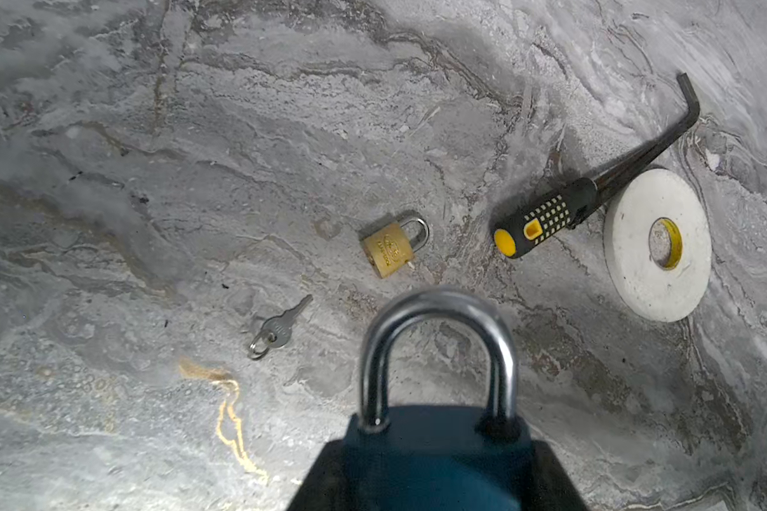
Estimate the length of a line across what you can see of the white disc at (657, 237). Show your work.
Actual size ≈ 11.9 cm
Opposite edges: (657, 169), (657, 320)
Size in pixels = 320 − 169 = 151 px
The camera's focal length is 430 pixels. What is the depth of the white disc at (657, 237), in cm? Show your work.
Depth = focal length × actual size / size in pixels = 430 × 11.9 / 151 = 33.9 cm
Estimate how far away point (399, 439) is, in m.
0.08
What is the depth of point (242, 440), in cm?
21.7
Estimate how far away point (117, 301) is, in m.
0.20
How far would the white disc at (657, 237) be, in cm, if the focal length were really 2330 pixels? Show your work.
Depth = focal length × actual size / size in pixels = 2330 × 11.9 / 151 = 183.6 cm
